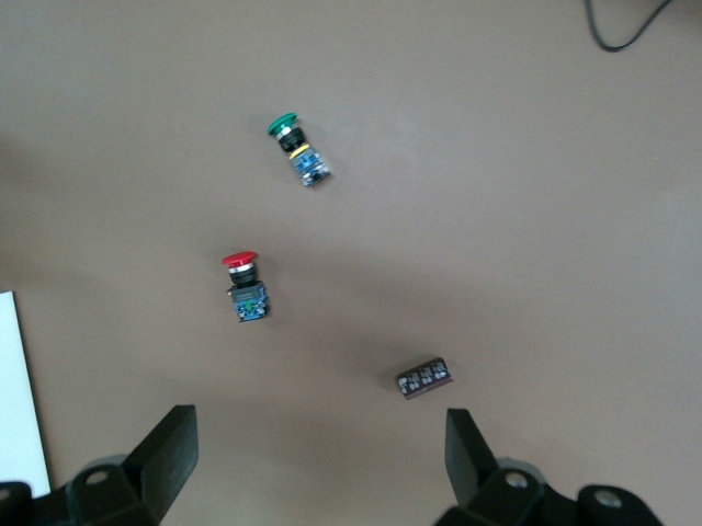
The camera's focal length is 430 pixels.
Operator: How far above or below the gripper's pointing line does the red button sit in the in-hand camera? Don't use digits.
Robot: one inch up
Operator: how far left-right is the red button relative to the hand
Don't use digits.
Robot: four inches left
Operator: Give the horizontal offset in the image from the fingertips to the small dark component seen at x=422, y=378. Don't use digits.
Robot: four inches right
